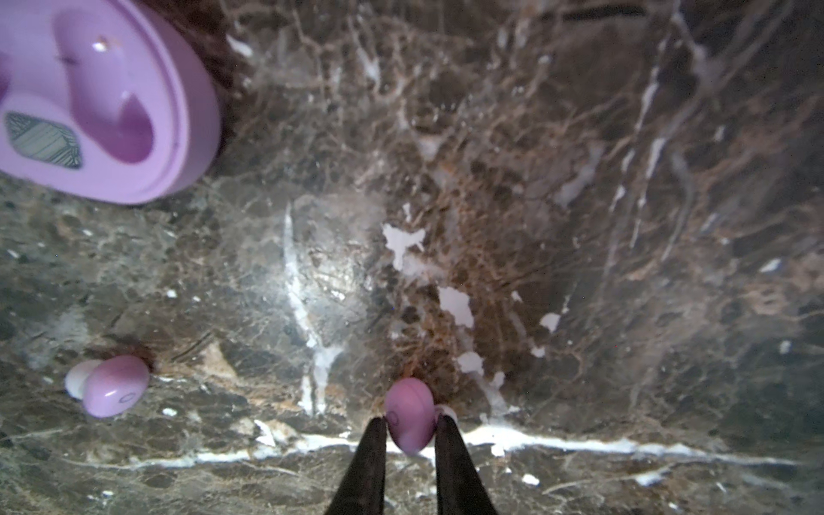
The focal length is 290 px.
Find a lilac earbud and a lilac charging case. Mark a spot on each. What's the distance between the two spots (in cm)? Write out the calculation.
Lilac earbud: pixel (110, 383), depth ≈ 9.4 cm
Lilac charging case: pixel (110, 115), depth ≈ 6.1 cm
Gap across the image ≈ 7.4 cm
Depth gap = 9.4 - 6.1 = 3.3 cm
Straight-line distance = √(gap across the image² + depth gap²) = √(7.4² + 3.3²) = 8.1 cm
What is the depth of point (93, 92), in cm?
5.9
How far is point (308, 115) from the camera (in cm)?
7.2
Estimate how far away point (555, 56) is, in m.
0.06
